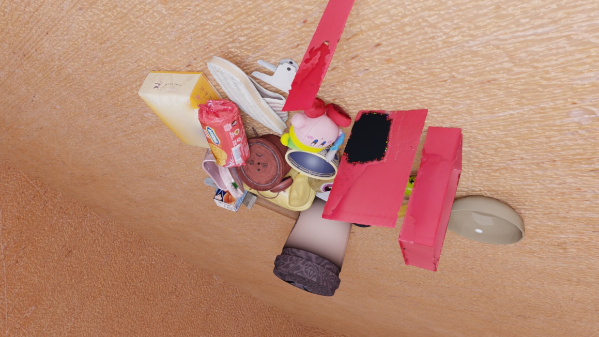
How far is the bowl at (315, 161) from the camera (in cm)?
96.9
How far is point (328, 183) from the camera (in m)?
0.99
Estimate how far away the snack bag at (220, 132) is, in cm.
92.7
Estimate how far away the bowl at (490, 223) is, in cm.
94.6
